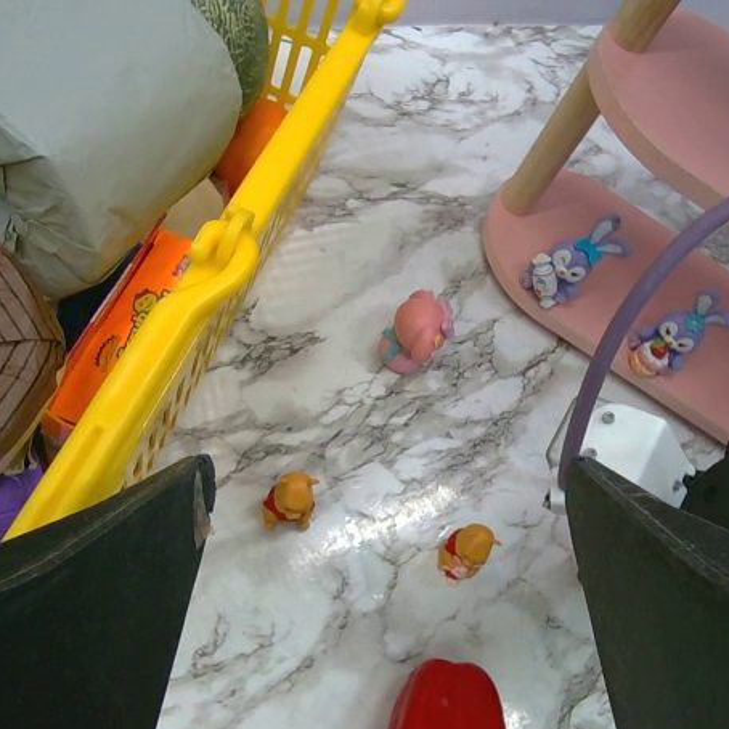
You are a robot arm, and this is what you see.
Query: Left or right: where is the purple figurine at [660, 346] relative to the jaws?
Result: right
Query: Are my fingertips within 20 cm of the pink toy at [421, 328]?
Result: no
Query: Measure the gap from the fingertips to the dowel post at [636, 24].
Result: approximately 38.7 cm
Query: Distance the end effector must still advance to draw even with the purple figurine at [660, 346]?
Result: approximately 26.8 cm
